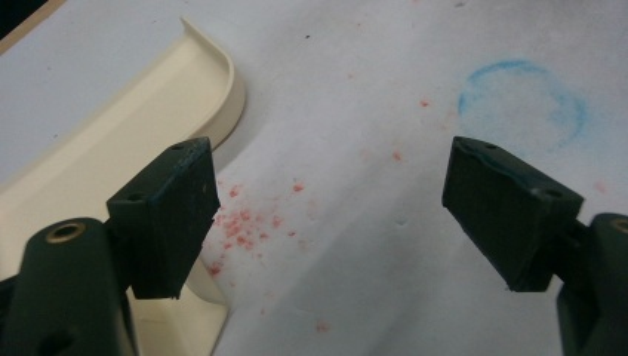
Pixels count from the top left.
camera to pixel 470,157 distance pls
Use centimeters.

The depth is 8.9 cm.

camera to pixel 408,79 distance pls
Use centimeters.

The depth is 15.5 cm.

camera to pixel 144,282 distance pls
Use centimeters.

The depth is 7.6 cm.

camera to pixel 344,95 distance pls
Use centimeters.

The depth is 16.2 cm.

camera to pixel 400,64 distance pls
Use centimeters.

The depth is 16.0 cm.

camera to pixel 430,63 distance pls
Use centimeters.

The depth is 15.5 cm.

